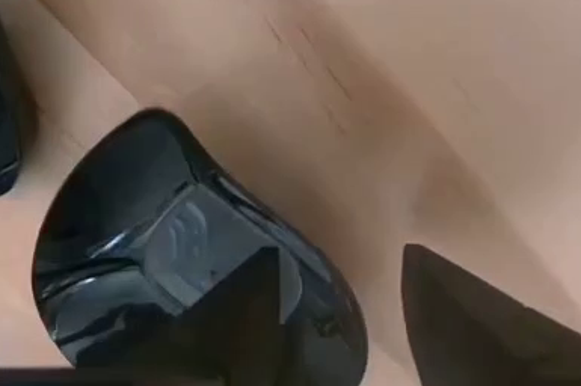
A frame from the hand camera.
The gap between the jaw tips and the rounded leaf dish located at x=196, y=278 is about 3.3 centimeters.
